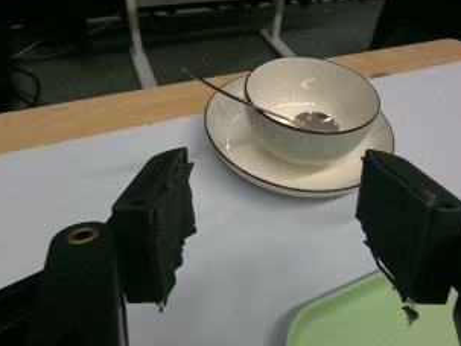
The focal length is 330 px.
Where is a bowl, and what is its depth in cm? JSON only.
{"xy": [295, 86], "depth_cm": 32.2}
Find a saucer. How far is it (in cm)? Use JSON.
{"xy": [244, 153], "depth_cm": 31.1}
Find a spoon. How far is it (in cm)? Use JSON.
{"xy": [317, 121], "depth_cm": 31.6}
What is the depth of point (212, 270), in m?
0.239
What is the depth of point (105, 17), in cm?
183.0
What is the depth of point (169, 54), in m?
1.697
